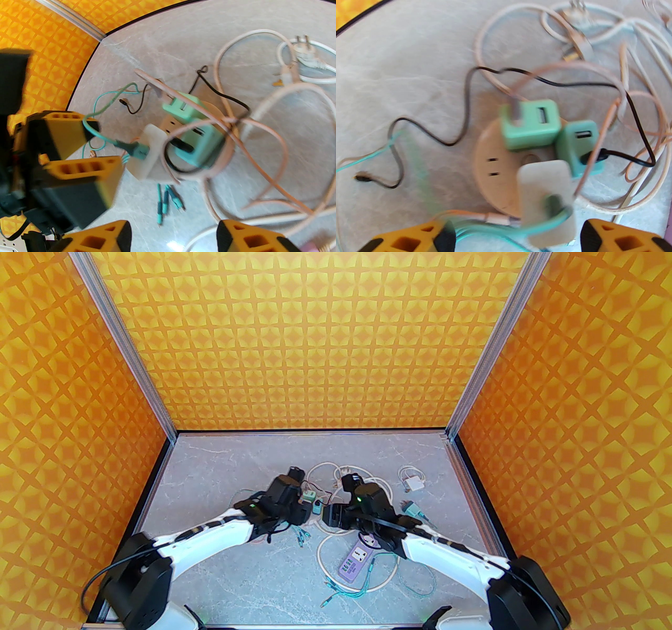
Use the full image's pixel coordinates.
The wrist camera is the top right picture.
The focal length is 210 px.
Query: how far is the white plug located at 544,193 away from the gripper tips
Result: Around 3.7 centimetres
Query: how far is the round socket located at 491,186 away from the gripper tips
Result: Around 8.4 centimetres
